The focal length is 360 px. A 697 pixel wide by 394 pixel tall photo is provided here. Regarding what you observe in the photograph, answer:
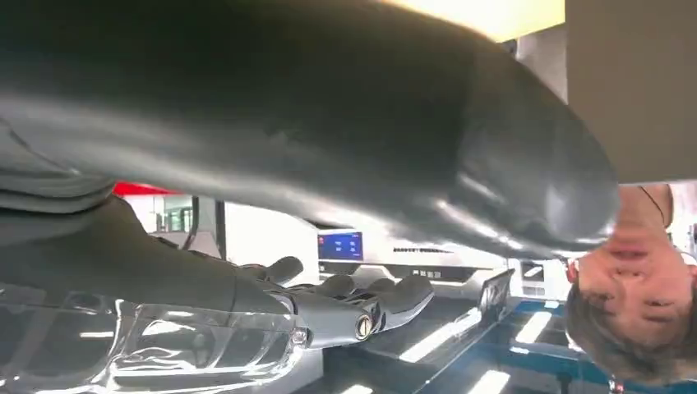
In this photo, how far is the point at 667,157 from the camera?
23.7 centimetres

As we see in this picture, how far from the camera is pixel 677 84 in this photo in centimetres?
25.0

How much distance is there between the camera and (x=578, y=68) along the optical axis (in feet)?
0.974

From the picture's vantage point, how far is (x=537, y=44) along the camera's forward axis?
70.0 cm

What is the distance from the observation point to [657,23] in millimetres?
273

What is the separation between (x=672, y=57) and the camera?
0.847ft

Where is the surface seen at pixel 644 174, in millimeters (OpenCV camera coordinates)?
(203, -17, 242)

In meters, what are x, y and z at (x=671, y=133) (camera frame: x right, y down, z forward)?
(0.221, -0.046, 0.241)

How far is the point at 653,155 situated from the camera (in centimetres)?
24.3

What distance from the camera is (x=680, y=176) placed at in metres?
0.230

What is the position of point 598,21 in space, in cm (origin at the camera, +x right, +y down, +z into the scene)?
(21.4, -15.3, 30.2)

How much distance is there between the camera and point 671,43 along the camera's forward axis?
262 mm
